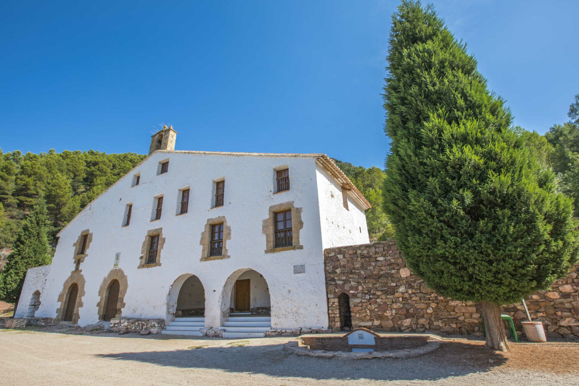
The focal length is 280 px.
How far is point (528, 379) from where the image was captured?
4.13m

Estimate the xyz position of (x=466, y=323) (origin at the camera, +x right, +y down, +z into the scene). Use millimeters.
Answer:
(4779, 3531, 7571)

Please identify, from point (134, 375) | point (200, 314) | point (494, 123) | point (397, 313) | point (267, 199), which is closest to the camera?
point (134, 375)

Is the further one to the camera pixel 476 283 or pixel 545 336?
pixel 545 336

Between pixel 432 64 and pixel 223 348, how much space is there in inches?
368

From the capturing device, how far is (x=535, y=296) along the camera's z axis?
7147mm

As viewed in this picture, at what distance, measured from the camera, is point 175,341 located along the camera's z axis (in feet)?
31.9

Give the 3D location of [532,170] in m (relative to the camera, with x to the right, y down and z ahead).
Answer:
(4.94, -0.46, 5.70)

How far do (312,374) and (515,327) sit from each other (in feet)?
19.4

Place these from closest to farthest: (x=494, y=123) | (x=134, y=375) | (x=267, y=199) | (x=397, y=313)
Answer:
(x=134, y=375), (x=494, y=123), (x=397, y=313), (x=267, y=199)

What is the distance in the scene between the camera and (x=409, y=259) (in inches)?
247

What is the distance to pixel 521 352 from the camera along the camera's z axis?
17.9 ft

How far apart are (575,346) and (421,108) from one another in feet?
19.5

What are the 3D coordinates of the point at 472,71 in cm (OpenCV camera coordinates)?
(467, -309, 715)

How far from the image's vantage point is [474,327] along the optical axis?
7.47m

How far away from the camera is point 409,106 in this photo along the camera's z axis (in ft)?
22.5

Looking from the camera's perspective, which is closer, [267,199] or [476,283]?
[476,283]

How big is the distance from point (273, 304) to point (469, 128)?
808cm

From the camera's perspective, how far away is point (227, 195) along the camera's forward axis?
500 inches

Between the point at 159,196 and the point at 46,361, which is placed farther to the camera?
the point at 159,196

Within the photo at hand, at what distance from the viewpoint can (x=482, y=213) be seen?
5.50m

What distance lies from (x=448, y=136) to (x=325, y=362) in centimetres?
526

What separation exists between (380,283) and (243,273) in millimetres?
7344
